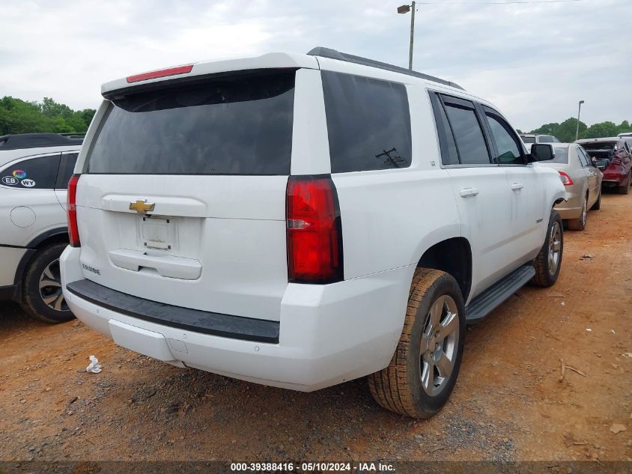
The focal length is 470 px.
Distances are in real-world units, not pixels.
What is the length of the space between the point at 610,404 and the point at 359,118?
7.57ft

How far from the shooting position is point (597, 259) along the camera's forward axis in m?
6.50

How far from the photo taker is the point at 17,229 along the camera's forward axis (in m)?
4.10

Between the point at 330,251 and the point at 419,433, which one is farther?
the point at 419,433

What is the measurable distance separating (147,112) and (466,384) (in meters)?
2.60

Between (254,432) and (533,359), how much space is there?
2.13 metres

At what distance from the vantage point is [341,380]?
2.16m

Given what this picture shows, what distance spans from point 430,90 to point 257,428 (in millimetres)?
2322

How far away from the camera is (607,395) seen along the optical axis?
2.96m

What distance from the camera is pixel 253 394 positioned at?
304 centimetres

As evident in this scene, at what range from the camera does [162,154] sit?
2.38 metres

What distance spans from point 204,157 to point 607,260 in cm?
618

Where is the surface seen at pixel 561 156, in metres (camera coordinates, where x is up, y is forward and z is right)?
(1.42, 8.26, 4.32)

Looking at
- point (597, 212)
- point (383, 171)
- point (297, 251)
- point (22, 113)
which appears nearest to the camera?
point (297, 251)

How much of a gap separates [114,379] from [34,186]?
2161 mm

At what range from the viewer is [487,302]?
3.47 m

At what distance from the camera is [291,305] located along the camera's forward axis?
1.93 m

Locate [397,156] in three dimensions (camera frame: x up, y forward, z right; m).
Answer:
(0.43, 2.53, 0.44)

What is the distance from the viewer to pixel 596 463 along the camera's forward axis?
91.9 inches

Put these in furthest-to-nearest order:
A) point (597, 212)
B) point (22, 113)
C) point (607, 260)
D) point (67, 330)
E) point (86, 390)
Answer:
point (22, 113) → point (597, 212) → point (607, 260) → point (67, 330) → point (86, 390)

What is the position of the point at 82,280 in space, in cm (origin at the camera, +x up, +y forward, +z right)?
(-27, 289, -143)

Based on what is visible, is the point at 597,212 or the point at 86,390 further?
the point at 597,212

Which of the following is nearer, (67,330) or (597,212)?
(67,330)
